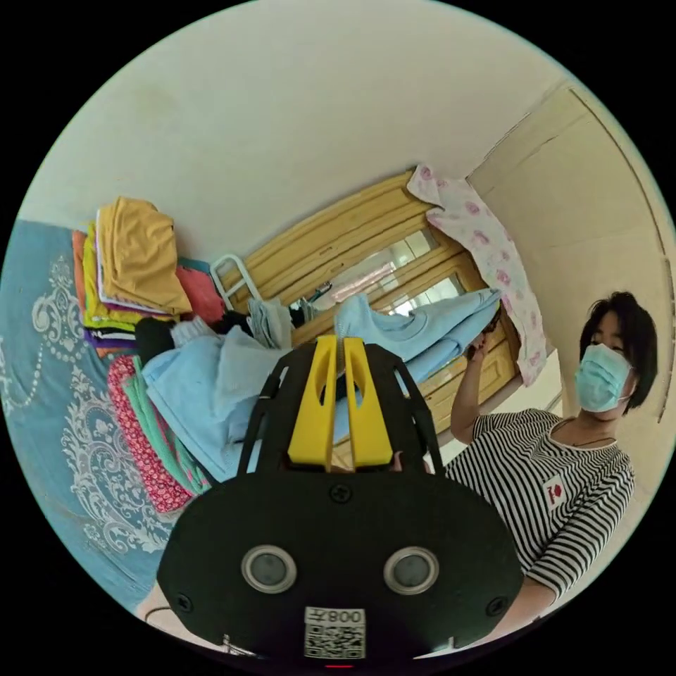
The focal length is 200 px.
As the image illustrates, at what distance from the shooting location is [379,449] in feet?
0.211

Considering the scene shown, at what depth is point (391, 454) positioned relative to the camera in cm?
6.3

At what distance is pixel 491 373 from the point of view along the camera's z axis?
5.196ft

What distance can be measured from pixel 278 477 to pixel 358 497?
0.081 feet

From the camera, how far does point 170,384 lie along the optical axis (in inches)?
14.77

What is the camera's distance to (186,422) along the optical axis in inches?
14.72

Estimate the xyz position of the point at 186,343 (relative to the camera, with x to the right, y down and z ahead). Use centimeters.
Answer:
(-39.8, -0.3, 41.7)

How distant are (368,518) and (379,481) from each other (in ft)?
0.039

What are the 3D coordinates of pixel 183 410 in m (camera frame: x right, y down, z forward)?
(-0.392, 0.161, 0.380)

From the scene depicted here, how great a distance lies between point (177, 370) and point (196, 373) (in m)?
0.054

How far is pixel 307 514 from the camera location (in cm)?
4.2

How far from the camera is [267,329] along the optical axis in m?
0.840

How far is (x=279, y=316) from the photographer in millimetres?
923

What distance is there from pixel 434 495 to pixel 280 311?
0.989 meters

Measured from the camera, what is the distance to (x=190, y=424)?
14.77 inches

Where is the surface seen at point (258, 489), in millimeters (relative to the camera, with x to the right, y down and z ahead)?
(-25, 43, 47)

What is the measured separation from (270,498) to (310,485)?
1.3cm
